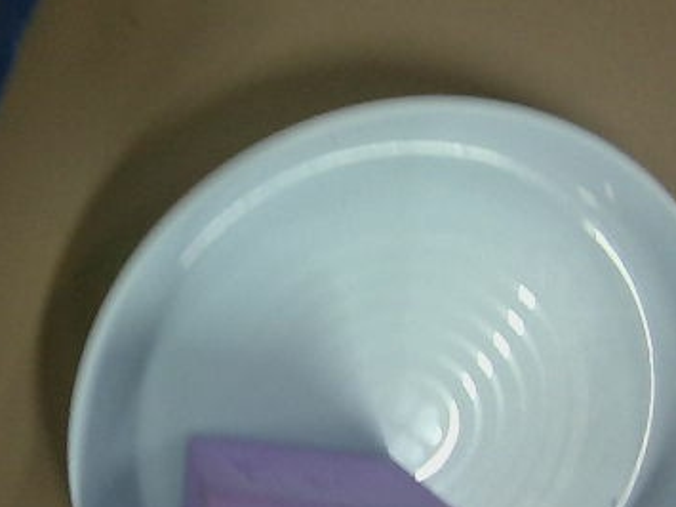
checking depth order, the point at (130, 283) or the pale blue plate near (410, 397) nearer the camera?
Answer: That would be the point at (130, 283).
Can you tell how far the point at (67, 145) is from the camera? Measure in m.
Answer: Around 0.222 meters.
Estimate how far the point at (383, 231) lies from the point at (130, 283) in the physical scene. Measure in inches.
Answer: roughly 2.7 inches
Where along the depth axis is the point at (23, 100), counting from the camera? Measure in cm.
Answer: Approximately 21.7 centimeters.
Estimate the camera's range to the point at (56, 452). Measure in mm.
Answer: It's roughly 243 millimeters from the lens.
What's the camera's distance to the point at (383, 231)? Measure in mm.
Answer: 241 millimeters or so.
